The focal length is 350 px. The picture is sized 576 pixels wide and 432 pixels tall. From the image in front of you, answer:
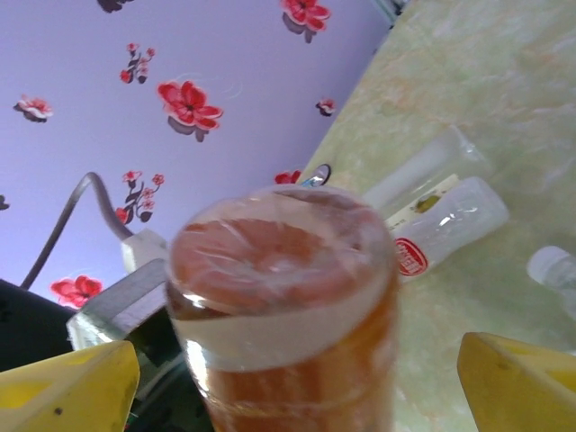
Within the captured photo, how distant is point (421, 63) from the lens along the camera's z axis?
20.95 inches

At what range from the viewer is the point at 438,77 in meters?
0.493

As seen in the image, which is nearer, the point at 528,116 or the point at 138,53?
the point at 528,116

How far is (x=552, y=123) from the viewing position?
0.347 m

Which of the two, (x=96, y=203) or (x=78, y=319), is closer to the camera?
(x=78, y=319)

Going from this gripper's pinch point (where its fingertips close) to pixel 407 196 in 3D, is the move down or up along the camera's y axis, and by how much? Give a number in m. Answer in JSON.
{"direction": "up", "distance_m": 0.059}

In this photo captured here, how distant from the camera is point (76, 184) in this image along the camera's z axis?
58.5 cm

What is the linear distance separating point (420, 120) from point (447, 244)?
0.222 meters

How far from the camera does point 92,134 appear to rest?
0.569 m

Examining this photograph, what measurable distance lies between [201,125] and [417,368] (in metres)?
0.515

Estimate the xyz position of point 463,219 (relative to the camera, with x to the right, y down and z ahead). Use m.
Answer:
(0.162, 0.002, 0.327)

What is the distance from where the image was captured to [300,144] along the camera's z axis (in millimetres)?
730

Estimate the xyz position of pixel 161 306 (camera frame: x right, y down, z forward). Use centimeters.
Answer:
(-5.0, 3.5, 13.4)

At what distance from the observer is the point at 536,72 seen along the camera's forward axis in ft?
1.253

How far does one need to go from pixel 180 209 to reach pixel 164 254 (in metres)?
0.528

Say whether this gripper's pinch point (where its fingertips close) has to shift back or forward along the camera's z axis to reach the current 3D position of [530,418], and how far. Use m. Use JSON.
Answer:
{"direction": "back", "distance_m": 0.027}

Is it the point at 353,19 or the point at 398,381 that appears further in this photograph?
the point at 353,19

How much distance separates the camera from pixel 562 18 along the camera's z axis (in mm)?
386

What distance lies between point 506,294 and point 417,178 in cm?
15.4

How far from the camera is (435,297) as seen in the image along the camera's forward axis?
367 millimetres

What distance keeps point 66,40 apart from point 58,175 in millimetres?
207

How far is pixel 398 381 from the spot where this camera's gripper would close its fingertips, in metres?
0.318

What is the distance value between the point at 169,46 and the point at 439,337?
0.573 meters

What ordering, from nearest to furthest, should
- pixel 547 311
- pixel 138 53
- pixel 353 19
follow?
pixel 547 311
pixel 138 53
pixel 353 19

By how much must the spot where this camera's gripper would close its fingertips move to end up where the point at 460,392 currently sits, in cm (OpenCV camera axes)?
(15.1, 12.2, 21.9)

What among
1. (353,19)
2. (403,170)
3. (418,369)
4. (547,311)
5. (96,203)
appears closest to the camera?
(547,311)

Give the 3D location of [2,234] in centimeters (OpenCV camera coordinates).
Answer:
(-47.1, 2.9, 56.6)
